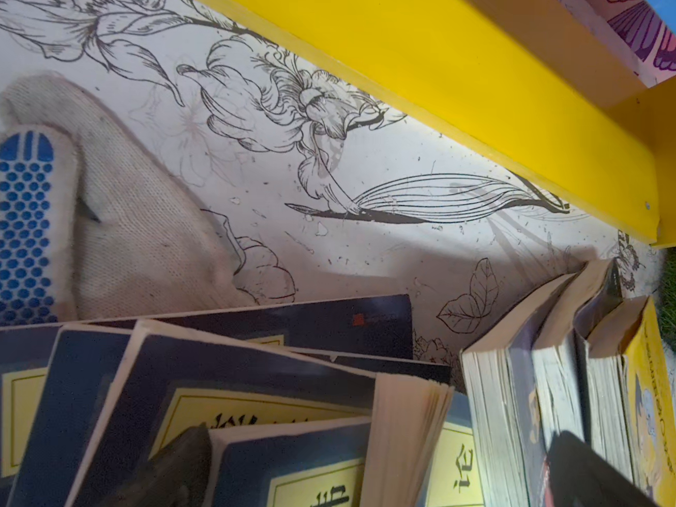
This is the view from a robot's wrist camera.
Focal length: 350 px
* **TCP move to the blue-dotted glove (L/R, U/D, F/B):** 12cm left, 3cm up and 5cm forward.
